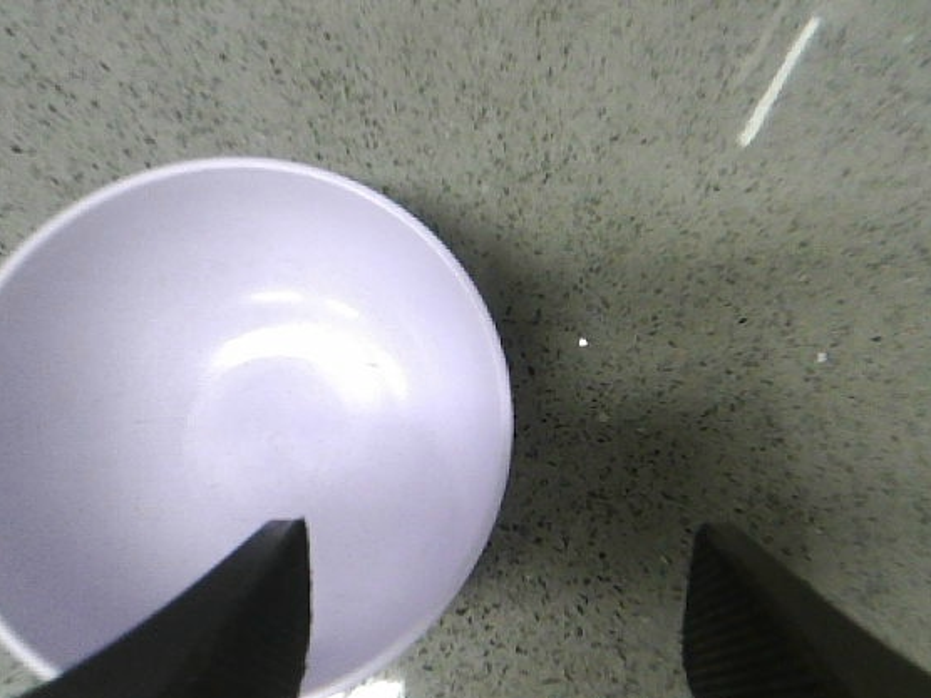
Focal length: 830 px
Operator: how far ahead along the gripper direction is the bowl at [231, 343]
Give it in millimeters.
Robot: Around 131 mm
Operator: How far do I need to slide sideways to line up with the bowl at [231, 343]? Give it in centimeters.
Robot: 7.9 cm to the left
